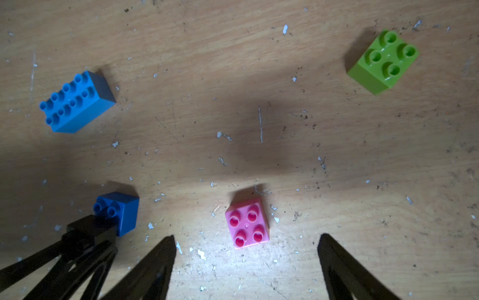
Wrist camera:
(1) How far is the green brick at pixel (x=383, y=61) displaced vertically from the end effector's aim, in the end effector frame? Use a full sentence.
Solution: To bring the jaws onto the green brick at pixel (x=383, y=61) vertically in the wrist view, the gripper should travel 8.6 cm up.
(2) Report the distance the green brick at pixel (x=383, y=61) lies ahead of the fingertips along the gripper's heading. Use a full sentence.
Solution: Moving straight along its axis, the tool tip reaches the level of the green brick at pixel (x=383, y=61) after 8.2 cm.
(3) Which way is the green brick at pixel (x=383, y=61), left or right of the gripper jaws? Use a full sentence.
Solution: The lateral correction needed for the green brick at pixel (x=383, y=61) is to the right.
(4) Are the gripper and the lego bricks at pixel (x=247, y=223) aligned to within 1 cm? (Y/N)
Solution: N
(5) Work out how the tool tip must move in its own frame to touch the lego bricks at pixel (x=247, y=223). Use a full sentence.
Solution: The fingertips will meet the lego bricks at pixel (x=247, y=223) after a gripper-frame move of 0.4 cm right, 2.9 cm down and 3.8 cm forward.
